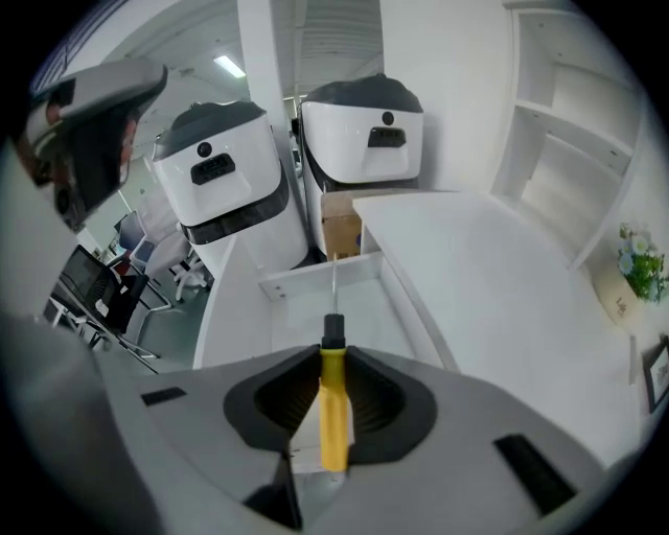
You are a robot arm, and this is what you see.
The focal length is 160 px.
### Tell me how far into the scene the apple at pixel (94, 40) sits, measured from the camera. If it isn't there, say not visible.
not visible

### Locate the open drawer and estimate the distance from the camera (m). If it isn't there, say not visible.
(304, 277), 0.336 m

